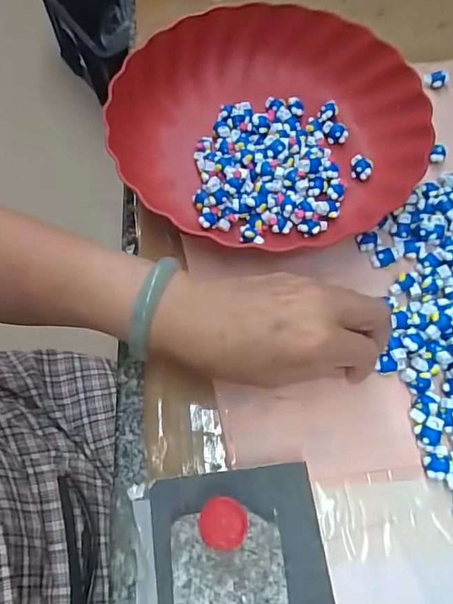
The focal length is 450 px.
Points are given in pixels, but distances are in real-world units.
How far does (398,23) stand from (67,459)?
21.82 inches

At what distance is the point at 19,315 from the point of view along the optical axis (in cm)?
31.0

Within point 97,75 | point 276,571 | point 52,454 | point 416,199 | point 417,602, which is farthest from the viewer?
point 97,75

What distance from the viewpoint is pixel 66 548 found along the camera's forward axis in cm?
31.3

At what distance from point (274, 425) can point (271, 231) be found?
152 mm

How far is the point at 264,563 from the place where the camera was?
240 mm

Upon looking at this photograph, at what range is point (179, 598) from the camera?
0.232 meters

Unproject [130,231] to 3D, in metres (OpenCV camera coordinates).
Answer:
(-0.082, -0.059, 0.381)

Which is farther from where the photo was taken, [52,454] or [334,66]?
[334,66]

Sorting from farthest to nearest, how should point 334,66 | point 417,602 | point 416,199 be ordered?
point 334,66, point 416,199, point 417,602

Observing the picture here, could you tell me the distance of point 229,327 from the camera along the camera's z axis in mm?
251

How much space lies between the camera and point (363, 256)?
0.368 meters

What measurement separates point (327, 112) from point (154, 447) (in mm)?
320

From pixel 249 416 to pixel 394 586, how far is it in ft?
0.422

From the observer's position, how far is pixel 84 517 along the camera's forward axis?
33.4 centimetres

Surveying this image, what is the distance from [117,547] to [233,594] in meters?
0.085

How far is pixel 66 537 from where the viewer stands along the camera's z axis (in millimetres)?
316

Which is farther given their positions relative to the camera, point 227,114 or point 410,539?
point 227,114

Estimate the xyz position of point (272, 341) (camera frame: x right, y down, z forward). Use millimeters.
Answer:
(24, 22, 250)

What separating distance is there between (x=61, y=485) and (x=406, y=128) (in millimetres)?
395

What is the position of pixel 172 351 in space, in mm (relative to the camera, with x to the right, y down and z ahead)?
(-32, 29, 262)

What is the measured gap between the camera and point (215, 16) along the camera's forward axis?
1.389ft
